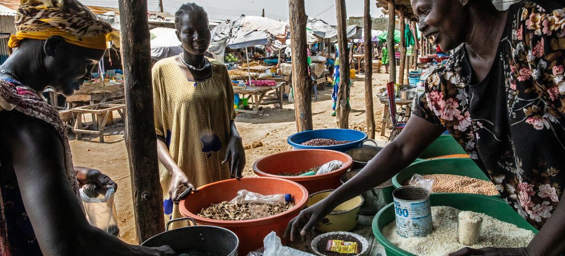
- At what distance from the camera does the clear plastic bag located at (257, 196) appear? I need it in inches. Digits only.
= 81.3
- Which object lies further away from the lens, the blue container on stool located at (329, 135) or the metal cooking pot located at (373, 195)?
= blue container on stool
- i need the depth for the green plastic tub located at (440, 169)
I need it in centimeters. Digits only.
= 242.2
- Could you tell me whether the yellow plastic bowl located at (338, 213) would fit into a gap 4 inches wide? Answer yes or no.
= no
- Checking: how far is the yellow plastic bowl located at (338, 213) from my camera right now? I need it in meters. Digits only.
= 1.907
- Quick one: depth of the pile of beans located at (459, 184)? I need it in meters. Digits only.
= 2.278
